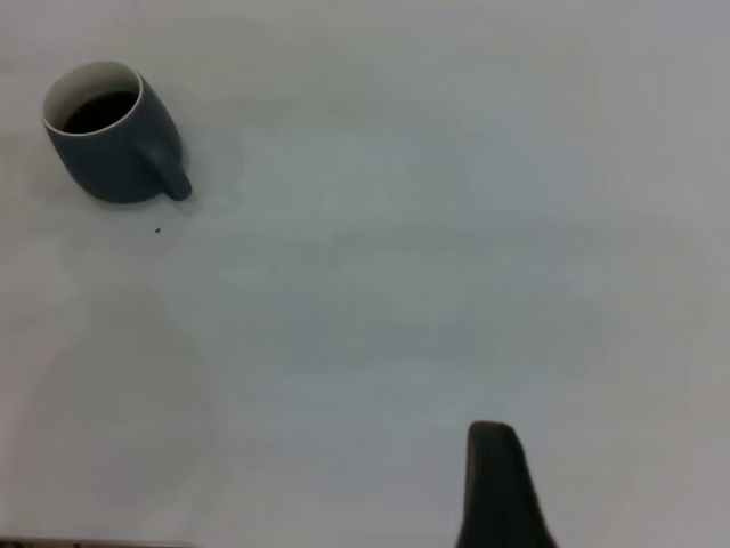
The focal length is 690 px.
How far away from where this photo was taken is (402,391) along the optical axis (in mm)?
502

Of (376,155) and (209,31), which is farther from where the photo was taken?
(209,31)

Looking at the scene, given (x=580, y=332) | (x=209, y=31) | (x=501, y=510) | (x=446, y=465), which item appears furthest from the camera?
(x=209, y=31)

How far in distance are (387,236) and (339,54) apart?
0.710 ft

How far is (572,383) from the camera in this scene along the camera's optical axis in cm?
49.7

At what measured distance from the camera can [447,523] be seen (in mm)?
456

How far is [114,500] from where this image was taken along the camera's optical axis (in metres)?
0.477

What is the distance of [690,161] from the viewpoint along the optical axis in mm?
586

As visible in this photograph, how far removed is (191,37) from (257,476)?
44.8 cm

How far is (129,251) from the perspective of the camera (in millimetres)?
577

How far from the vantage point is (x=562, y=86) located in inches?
25.04

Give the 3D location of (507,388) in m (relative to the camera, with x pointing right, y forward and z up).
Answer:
(0.106, 0.498, -0.078)

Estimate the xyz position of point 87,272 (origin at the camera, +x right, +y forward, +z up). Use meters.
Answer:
(-0.221, 0.570, 0.006)

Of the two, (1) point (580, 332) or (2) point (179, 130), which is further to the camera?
(2) point (179, 130)

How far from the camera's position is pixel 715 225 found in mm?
554

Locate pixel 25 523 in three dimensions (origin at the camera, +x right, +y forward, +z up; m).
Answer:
(-0.225, 0.473, -0.165)

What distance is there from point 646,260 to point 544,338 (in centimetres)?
10.7

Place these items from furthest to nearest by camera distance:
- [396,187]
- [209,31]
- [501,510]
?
1. [209,31]
2. [396,187]
3. [501,510]

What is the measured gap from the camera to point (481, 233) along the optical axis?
564 mm

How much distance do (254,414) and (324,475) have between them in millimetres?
68

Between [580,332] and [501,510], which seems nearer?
[501,510]

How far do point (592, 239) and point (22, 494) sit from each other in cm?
46.1

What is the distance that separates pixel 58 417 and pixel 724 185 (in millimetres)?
550
